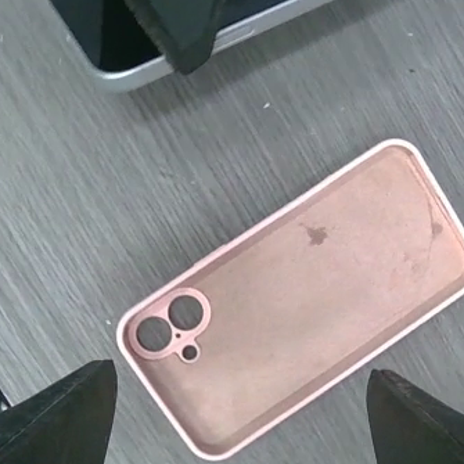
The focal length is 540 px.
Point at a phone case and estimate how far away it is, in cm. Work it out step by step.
Location: (299, 299)
Opposite edges: (156, 399), (445, 200)
Apparent size = √((445 − 156)² + (399 − 200)²) = 351 px
Actual size ≈ 16.6 cm
Distance = focal length × actual size / apparent size = 540 × 16.6 / 351 = 25.5 cm
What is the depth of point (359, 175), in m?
0.26
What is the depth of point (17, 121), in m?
0.24
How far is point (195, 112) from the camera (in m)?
0.25
